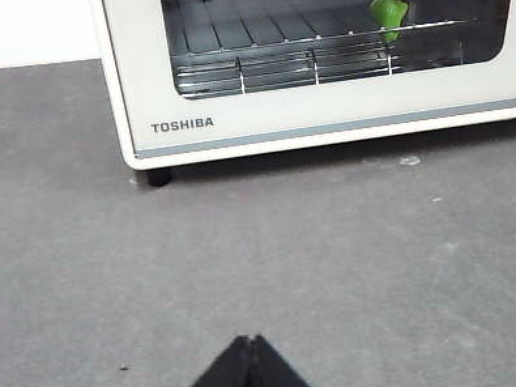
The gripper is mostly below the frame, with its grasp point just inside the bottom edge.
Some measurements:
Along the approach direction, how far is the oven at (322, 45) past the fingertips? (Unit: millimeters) Moving straight along its axis, the tool tip reaches the level of the oven at (322, 45) after 311 millimeters.
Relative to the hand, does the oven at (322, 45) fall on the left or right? Relative to my fingers, the oven at (322, 45) is on my right.
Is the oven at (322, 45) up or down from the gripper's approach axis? For pointing at the oven at (322, 45), the required vertical shift in the gripper's frame is up.
